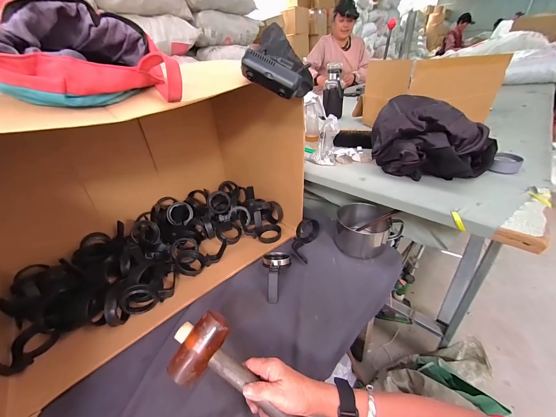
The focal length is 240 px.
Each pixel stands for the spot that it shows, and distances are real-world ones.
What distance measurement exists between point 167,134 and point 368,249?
664 millimetres

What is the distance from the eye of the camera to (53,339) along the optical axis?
478 mm

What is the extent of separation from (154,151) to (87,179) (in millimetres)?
187

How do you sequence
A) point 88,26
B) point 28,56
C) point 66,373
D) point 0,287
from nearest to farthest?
point 28,56 → point 88,26 → point 66,373 → point 0,287

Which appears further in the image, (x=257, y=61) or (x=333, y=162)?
(x=333, y=162)

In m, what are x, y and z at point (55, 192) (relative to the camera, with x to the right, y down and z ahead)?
(-0.564, -0.042, 0.614)

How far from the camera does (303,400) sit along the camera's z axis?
33.9cm

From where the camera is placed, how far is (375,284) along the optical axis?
0.58 meters

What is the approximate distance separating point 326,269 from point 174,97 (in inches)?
18.54

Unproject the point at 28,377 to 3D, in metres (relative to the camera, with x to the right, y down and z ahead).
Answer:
(-0.451, 0.305, 0.439)

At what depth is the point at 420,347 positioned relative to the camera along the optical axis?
2.870 feet

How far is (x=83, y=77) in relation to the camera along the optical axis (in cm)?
31.5

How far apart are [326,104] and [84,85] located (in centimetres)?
92.5

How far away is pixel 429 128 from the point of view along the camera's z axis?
520 millimetres

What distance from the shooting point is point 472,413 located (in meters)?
0.31

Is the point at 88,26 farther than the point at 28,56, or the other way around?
the point at 88,26

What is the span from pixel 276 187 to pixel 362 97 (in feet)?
1.80

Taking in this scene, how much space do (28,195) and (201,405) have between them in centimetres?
61.2

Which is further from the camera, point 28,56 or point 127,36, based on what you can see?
point 127,36

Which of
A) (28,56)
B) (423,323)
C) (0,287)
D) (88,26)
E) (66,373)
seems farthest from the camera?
(423,323)

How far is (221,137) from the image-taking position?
807mm

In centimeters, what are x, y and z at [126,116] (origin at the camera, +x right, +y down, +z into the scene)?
(-21.1, -12.8, 33.7)

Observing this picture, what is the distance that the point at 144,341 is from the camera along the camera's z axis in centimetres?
48.7
